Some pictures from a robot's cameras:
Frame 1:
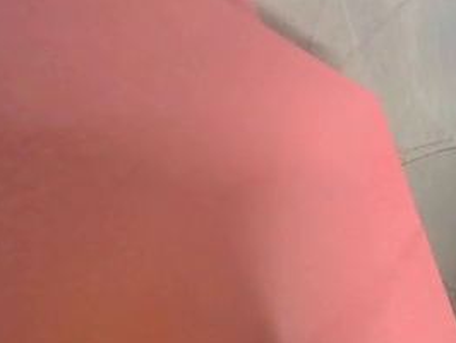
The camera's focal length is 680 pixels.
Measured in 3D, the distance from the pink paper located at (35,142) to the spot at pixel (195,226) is two centimetres.
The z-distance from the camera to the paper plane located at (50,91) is seven centimetres.
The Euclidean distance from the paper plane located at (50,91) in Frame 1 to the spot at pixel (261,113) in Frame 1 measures three centimetres.
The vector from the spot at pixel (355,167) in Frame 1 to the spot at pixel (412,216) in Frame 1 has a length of two centimetres.
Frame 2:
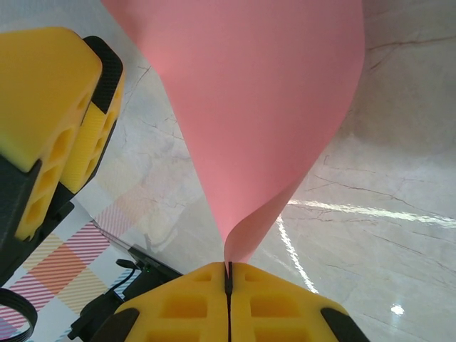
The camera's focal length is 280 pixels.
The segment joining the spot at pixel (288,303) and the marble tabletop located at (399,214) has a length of six centimetres.
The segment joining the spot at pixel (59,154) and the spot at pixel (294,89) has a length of eight centimetres.
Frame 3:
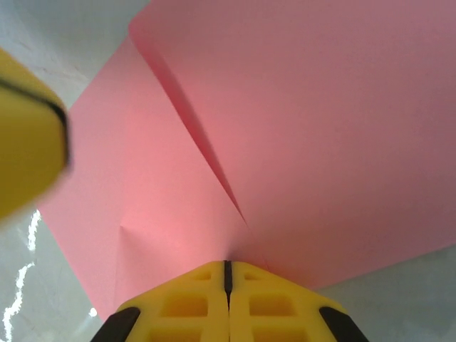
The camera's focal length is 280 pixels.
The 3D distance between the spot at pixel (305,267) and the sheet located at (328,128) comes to four centimetres.
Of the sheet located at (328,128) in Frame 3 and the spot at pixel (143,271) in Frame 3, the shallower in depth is the sheet located at (328,128) in Frame 3.
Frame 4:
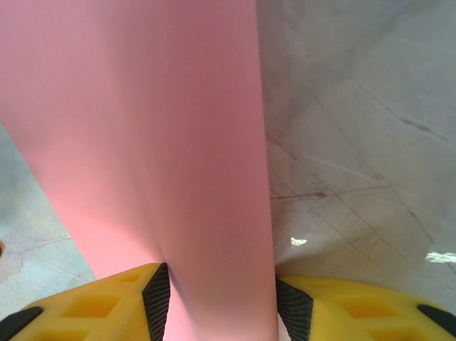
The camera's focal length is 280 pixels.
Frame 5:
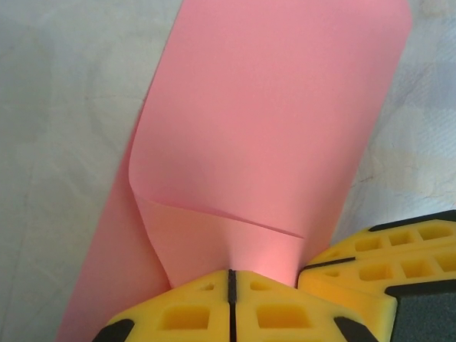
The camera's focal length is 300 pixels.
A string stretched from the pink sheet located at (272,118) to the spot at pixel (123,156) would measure five centimetres.
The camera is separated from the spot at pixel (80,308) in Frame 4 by seven centimetres.
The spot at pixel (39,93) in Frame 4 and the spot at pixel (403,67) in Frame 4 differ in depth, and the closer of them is the spot at pixel (403,67) in Frame 4.
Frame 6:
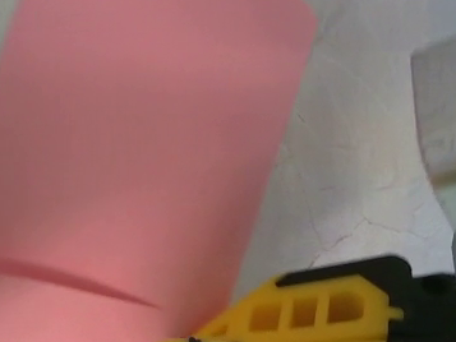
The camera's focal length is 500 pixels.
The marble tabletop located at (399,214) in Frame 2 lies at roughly ten centimetres from the camera.
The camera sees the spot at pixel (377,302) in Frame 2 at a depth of fourteen centimetres.
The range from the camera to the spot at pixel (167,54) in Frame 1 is seven centimetres.
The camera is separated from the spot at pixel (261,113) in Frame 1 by eight centimetres.
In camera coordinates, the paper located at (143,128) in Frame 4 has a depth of seven centimetres.
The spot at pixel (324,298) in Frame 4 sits seven centimetres from the camera.
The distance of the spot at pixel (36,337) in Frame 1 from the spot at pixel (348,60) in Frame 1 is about six centimetres.
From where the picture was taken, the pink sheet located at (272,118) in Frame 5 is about nine centimetres away.
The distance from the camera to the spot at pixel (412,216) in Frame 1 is eleven centimetres.
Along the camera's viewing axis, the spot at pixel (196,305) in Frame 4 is ten centimetres out.
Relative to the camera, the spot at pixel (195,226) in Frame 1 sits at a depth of eight centimetres.
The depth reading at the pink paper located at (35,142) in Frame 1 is seven centimetres.
